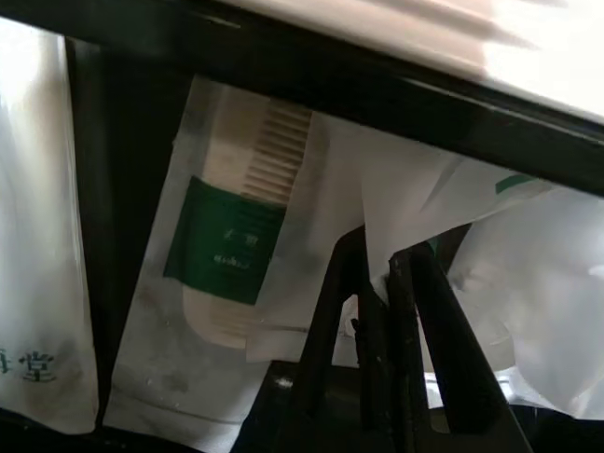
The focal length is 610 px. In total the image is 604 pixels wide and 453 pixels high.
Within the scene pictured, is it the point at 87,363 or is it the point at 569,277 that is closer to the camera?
the point at 569,277

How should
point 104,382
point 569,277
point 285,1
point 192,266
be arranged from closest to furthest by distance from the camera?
1. point 285,1
2. point 569,277
3. point 192,266
4. point 104,382

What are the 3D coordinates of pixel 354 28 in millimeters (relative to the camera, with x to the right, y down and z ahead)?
(6, -23, 71)

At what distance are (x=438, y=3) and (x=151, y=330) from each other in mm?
113

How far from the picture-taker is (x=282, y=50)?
71 mm

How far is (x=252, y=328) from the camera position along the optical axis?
0.150m

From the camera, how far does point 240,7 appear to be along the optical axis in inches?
2.79

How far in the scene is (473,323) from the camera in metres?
0.133

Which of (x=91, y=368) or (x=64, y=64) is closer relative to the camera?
(x=64, y=64)

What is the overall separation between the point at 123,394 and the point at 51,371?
0.028 metres

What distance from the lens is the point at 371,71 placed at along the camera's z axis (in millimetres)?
71

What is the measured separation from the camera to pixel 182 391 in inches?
6.48

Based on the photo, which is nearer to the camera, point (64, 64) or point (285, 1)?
point (285, 1)

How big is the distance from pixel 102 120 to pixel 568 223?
0.096 metres

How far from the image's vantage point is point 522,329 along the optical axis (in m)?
0.125

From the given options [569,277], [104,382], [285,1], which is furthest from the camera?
[104,382]

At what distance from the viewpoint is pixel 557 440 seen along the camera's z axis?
15.5cm

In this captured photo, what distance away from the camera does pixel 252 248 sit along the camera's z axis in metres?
0.139

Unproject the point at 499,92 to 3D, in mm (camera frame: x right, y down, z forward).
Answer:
(24, -16, 74)

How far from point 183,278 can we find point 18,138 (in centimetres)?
4.6

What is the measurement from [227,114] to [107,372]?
0.272 ft

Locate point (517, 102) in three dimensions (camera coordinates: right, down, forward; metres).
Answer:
(0.026, -0.015, 0.074)

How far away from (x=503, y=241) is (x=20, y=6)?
0.312ft
